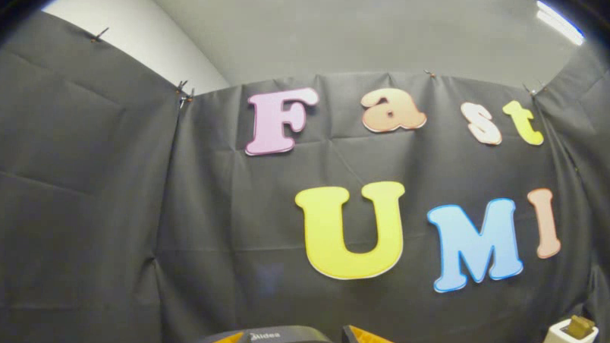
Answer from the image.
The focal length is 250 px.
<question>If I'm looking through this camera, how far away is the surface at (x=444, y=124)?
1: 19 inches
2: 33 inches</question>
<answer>2</answer>
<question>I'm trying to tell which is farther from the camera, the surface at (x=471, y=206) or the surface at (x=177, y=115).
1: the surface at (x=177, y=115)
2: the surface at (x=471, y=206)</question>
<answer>1</answer>
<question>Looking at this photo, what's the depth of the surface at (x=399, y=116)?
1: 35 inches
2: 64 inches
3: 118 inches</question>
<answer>1</answer>
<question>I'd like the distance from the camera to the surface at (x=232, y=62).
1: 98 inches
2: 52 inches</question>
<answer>1</answer>
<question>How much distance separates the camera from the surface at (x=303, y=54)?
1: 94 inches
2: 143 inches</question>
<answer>1</answer>
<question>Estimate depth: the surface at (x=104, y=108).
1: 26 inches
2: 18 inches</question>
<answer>1</answer>
